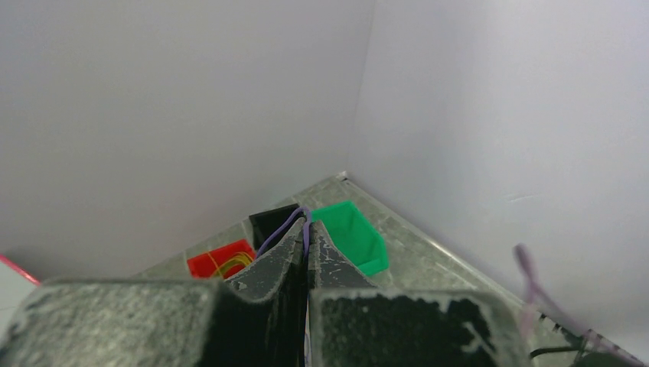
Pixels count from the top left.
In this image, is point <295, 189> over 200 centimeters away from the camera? No
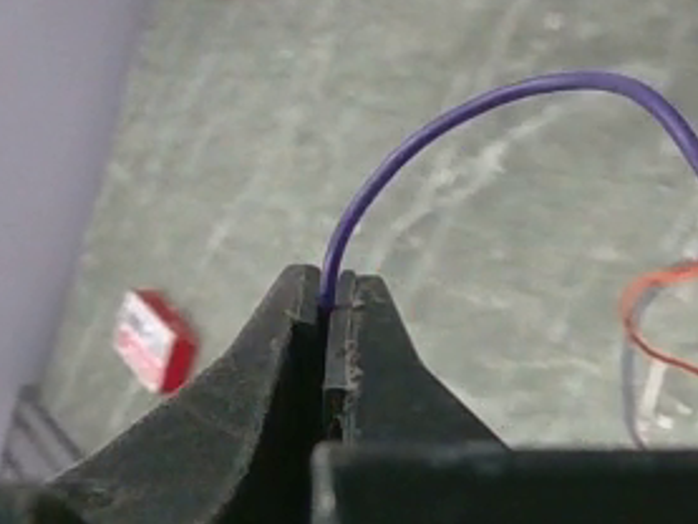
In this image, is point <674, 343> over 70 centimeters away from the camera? No
